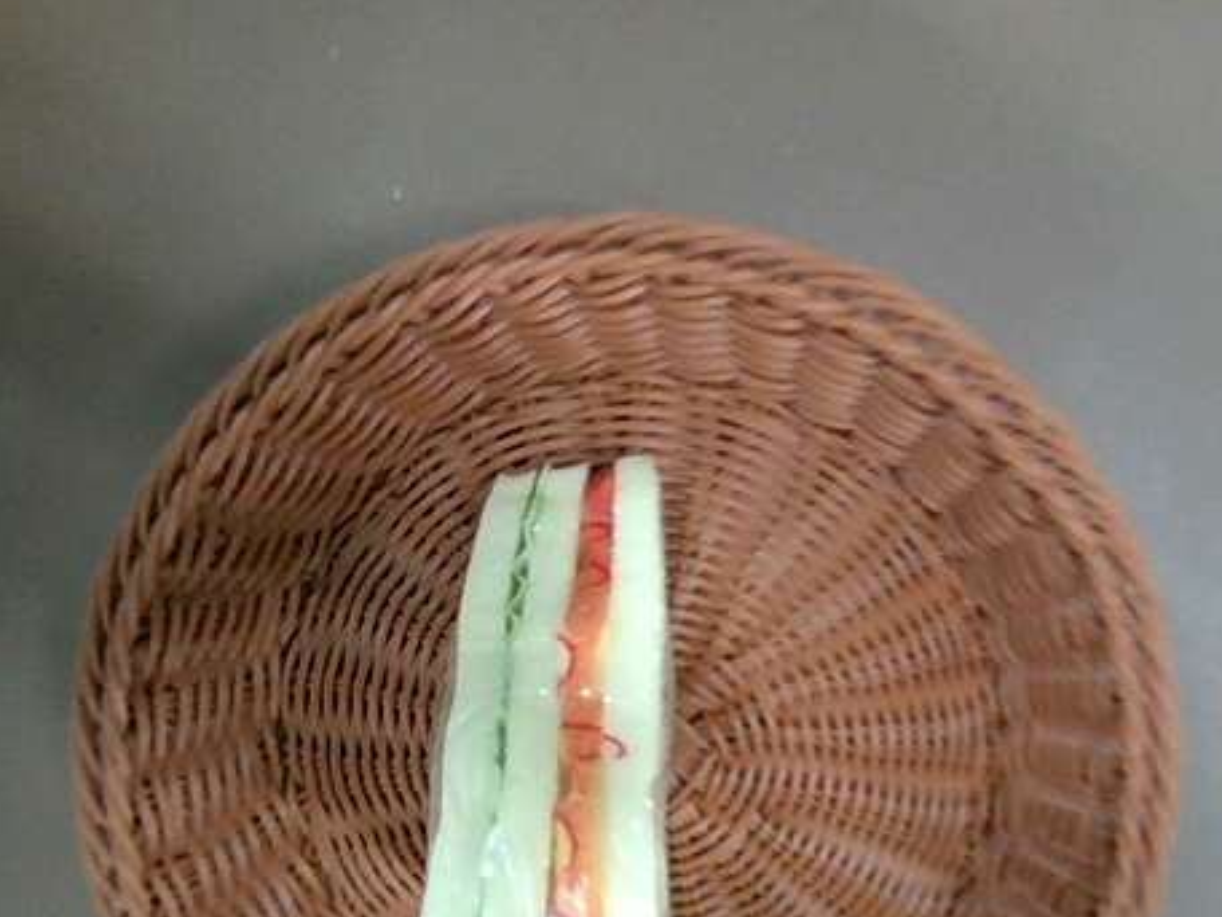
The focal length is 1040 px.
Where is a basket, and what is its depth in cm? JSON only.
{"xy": [966, 609], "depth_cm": 31.8}
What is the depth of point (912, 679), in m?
0.316
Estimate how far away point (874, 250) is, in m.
0.315
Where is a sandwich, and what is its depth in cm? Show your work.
Location: (556, 770)
Edge pixels: (436, 770), (666, 791)
Size in the image = √((666 - 436)² + (791 - 770)²) = 231 px
Physical size ≈ 5.2 cm
Depth = focal length · physical size / size in the image = 1040 · 5.2 / 231 = 23.4 cm
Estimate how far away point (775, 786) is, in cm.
31.9
